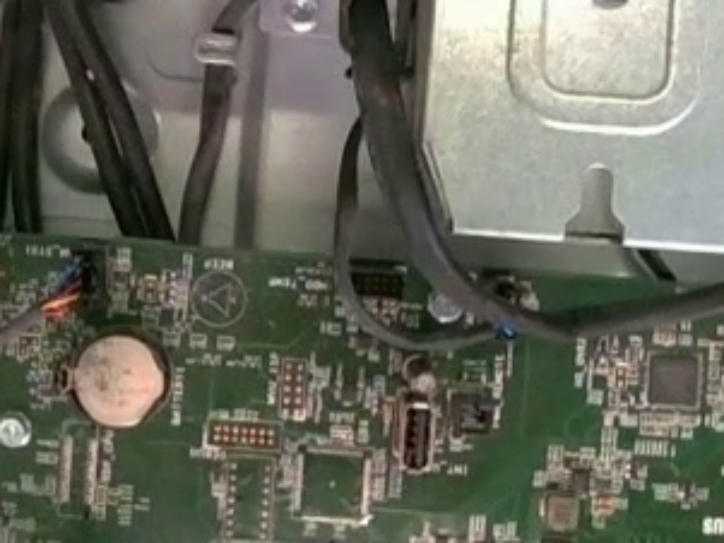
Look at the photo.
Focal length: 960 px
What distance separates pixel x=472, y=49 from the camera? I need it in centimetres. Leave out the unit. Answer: 13.1
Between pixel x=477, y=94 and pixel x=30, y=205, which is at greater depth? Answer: pixel x=30, y=205
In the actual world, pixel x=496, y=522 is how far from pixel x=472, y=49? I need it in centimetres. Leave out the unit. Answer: 12.5
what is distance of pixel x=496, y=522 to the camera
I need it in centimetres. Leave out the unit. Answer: 22.1
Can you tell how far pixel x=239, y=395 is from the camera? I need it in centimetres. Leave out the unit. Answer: 21.5
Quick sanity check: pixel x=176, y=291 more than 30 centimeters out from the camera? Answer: No.
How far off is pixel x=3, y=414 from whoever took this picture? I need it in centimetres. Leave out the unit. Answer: 21.2
